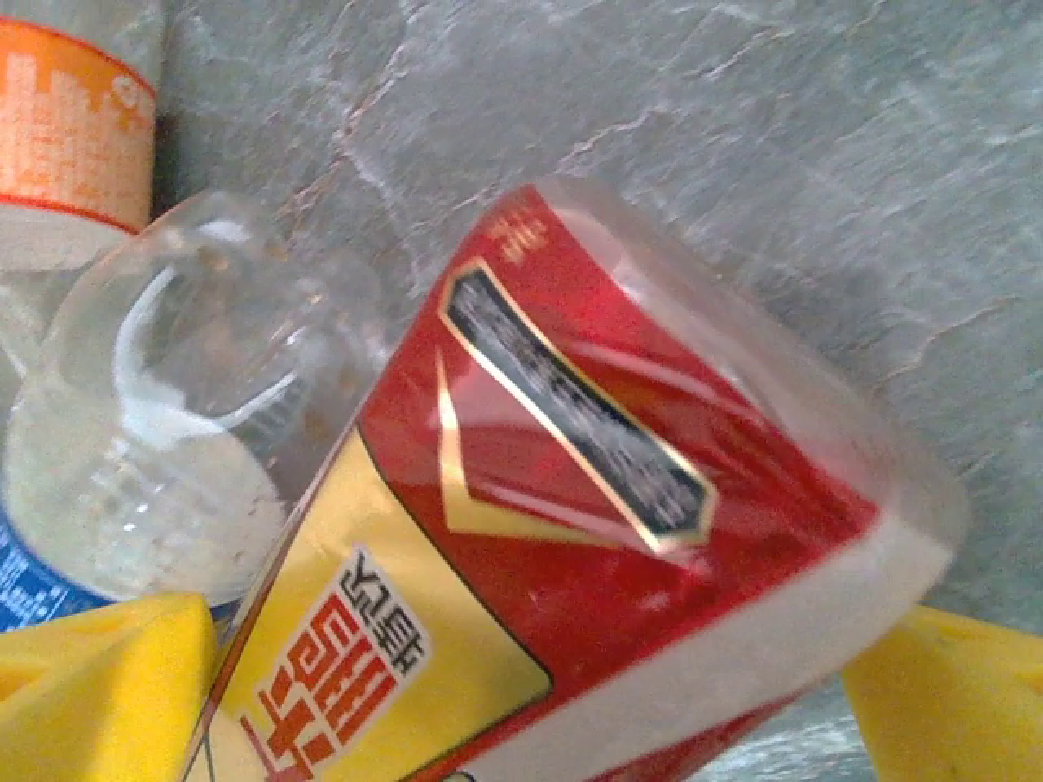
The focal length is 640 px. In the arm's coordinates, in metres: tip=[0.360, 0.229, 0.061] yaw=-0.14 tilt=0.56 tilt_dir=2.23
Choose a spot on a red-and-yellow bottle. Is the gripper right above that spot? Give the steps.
Red-and-yellow bottle: at (554, 540)
Going straight down, the gripper lands at: (530, 625)
Error right in the image: about 0.013 m
Error up in the image: about 0.021 m
Image right, in the arm's axes = (cos(yaw), sin(yaw)) = (cos(-0.14), sin(-0.14)) = (0.990, -0.140)
Image up, in the arm's axes = (-sin(yaw), cos(yaw)) = (0.140, 0.990)
Move = error right * image right + error up * image up = 0.013 * (0.990, -0.140) + 0.021 * (0.140, 0.990) = (0.016, 0.019) m
Target = tip + move = (0.360, 0.229) + (0.016, 0.019) = (0.376, 0.248) m
Distance to move = sqrt(0.016^2 + 0.019^2) = 0.025 m
Lined up (within 0.02 m)? 0.025 >= 0.02, so no
